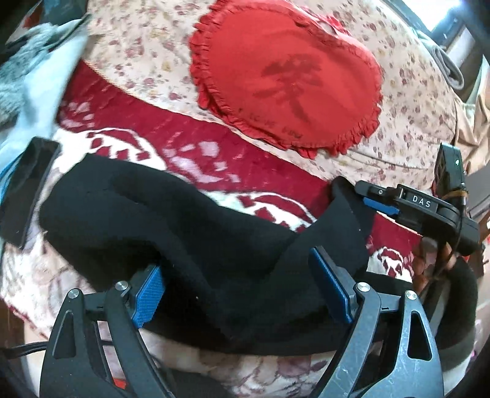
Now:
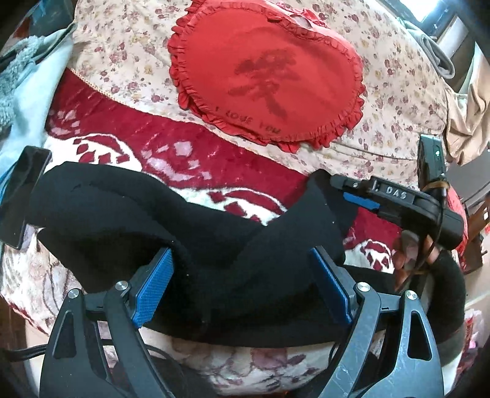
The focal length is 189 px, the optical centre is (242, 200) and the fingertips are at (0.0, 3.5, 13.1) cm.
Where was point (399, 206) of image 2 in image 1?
[422, 214]
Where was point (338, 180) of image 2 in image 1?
[363, 187]
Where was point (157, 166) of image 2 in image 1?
[183, 166]
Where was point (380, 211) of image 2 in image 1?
[400, 217]
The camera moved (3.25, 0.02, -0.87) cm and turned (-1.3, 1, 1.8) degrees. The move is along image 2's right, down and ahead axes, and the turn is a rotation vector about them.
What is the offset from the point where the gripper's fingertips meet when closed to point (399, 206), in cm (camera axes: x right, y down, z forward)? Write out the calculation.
Same point in image 1: (422, 214)
Lens distortion: too large to triangulate
Depth ≈ 13.2 cm
Right of the camera ≈ 14.7 cm
Down from the camera ≈ 0.5 cm
From the fingertips = (right, down, depth) − fingertips = (14.7, 0.5, 13.2) − (0.0, 3.5, 13.1) = (14.7, -3.0, 0.1) cm
Would closing now pinch that exact spot? no
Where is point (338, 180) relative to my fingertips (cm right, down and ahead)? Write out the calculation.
Same point in image 1: (363, 187)
Lens distortion: too large to triangulate
Depth ≈ 20.8 cm
Right of the camera ≈ 11.7 cm
Down from the camera ≈ -2.5 cm
From the fingertips = (right, down, depth) − fingertips = (11.7, -2.5, 20.8) − (0.0, 3.5, 13.1) = (11.7, -6.0, 7.7) cm
Would closing now pinch that exact spot? no
